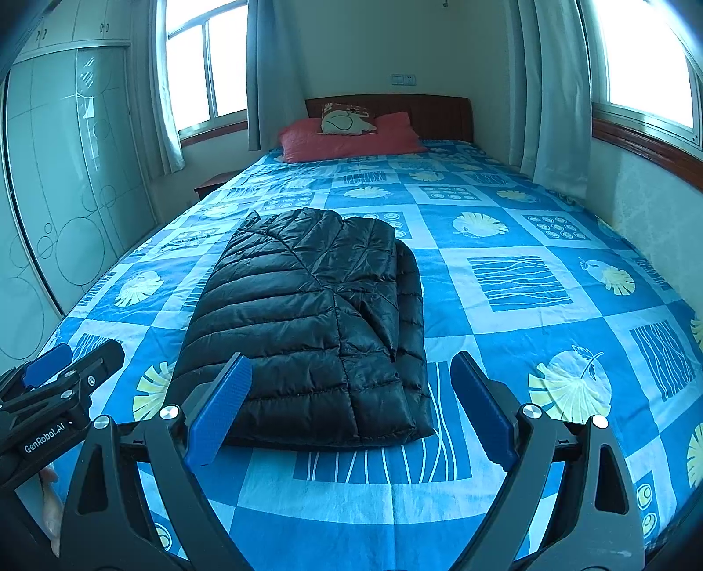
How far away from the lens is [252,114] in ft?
5.00

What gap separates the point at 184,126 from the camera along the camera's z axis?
1.74m

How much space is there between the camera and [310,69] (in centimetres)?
143.2

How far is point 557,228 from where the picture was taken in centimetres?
53.7

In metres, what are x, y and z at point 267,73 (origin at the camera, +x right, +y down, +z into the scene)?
(-0.563, -1.407, 1.337)

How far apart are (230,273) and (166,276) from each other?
29.6cm

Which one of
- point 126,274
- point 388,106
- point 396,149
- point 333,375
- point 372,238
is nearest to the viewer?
point 333,375

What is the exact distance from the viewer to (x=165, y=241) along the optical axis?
2.107 feet

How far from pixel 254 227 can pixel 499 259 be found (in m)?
0.44

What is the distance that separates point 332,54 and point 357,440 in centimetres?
208.6

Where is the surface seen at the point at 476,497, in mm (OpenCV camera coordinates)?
(104, 179, 155)

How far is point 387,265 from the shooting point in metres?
0.30

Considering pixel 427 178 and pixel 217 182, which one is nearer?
pixel 427 178

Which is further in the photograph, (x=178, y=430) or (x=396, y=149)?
(x=396, y=149)

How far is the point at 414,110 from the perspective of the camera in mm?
1533

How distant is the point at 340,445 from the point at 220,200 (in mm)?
998

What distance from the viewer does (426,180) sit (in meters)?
0.87

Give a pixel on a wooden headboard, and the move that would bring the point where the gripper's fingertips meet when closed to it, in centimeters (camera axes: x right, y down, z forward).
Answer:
(440,110), offset (60.6, -123.4, 139.3)

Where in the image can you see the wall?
(650, 211)
